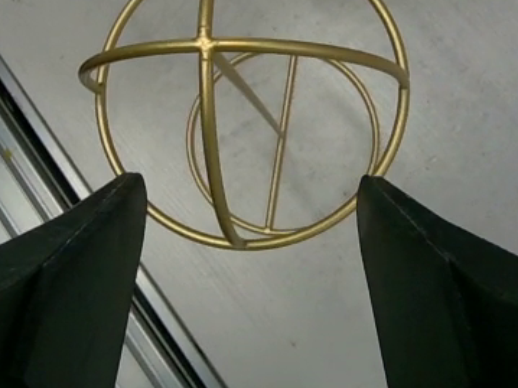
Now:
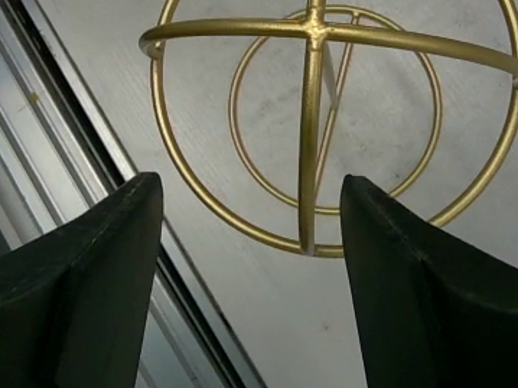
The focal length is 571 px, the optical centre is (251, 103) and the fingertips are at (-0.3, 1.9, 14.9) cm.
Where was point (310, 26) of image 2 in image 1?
[201, 41]
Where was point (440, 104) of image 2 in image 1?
[377, 124]
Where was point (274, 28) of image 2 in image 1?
[179, 46]
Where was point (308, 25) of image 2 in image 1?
[199, 41]
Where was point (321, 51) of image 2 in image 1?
[211, 61]
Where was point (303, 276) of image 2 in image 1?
[266, 297]
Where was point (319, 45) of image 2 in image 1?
[209, 56]
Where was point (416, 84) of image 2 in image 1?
[354, 108]
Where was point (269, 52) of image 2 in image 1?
[220, 93]
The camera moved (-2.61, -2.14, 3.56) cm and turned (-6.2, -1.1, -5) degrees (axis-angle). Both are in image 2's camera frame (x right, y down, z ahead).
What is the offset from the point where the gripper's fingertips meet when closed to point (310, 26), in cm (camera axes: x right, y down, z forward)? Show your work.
Match in image 1: (201, 41)
Lens distortion: small
With the camera's turn undone = (201, 41) rotated by (6.2, 1.1, 5) degrees = (220, -26)
Shift in x = 220 - 310 = -90 px
Pixels from centre = 220 - 251 = -31 px
Depth = (focal length * move right - pixels from centre * move ahead) / shift = (571 * (-2.61) - (-31) * 3.56) / (-90) = (-1490.31 - (-110.36)) / (-90) = -1379.95 / (-90) = 15.3 cm
Right of the camera = (x - centre x) * depth / focal length = (310 - 251) * 15.3 / 571 = 1.6 cm
Down from the camera = (y - centre y) * depth / focal length = (26 - 103) * 15.3 / 571 = -2.1 cm
Offset = (right, down, depth) - fingertips = (1.6, -2.1, 15.3) - (-0.3, 1.9, 14.9) = (1.9, -4.0, 0.4) cm
Between the fingers? no
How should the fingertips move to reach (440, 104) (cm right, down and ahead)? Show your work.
Match in image 1: (377, 124)
Lens distortion: small
With the camera's turn undone = (377, 124) rotated by (6.2, 1.1, 5) degrees = (389, 74)
Shift in x = 389 - 440 = -51 px
Pixels from centre = 389 - 251 = 138 px
Depth = (focal length * move right - pixels from centre * move ahead) / shift = (571 * (-2.61) - 138 * 3.56) / (-51) = (-1490.31 - 491.28) / (-51) = -1981.59 / (-51) = 38.9 cm
Right of the camera ~ 13.0 cm
Down from the camera ~ 0.1 cm
Offset = (right, down, depth) - fingertips = (13.0, 0.1, 38.9) - (-0.3, 1.9, 14.9) = (13.3, -1.8, 24.0) cm
Between the fingers? no
